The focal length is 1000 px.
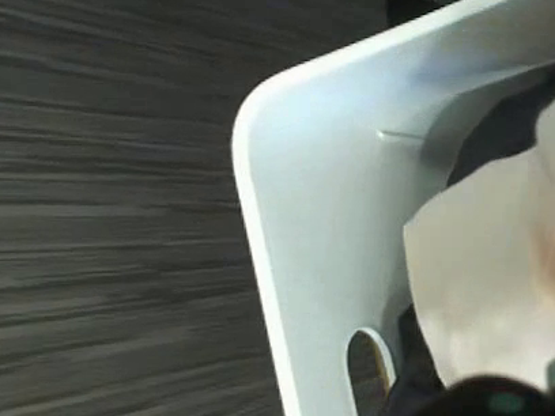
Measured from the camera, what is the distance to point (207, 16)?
2.513 ft

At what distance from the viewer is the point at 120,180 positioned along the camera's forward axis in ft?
2.223

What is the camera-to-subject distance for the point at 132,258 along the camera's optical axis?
676 mm

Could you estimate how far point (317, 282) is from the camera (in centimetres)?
39.2

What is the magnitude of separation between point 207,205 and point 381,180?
0.318 meters

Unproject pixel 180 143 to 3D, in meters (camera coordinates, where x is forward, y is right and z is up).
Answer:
(0.727, -0.065, 0.045)

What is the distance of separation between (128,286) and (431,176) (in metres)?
0.274

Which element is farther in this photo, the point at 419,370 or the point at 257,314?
the point at 257,314

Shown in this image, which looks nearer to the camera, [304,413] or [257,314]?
[304,413]

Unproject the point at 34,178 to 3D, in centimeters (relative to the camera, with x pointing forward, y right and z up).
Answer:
(62.2, -13.6, 1.7)

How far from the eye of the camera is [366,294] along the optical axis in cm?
41.3

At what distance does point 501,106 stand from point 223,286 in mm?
379

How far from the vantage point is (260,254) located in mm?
376

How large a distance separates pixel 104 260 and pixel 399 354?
0.285 m

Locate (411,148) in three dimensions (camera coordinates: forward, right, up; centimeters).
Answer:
(45.3, 6.1, 2.7)

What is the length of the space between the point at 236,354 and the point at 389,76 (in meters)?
0.417

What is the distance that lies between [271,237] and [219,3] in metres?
0.437

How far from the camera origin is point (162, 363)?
0.687 metres

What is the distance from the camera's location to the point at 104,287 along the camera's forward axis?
654 millimetres

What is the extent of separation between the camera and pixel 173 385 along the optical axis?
2.279 feet
